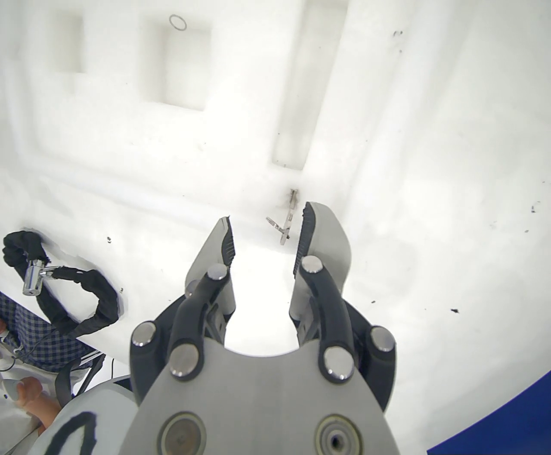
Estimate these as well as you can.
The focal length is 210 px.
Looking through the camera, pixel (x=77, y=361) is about 60.3 centimeters away.
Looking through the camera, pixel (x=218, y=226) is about 11.3 centimeters away.
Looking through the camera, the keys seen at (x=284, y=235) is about 19.0 centimeters away.
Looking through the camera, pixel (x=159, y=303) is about 27.1 centimeters away.
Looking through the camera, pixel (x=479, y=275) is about 16.4 centimeters away.
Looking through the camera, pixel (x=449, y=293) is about 17.7 centimeters away.
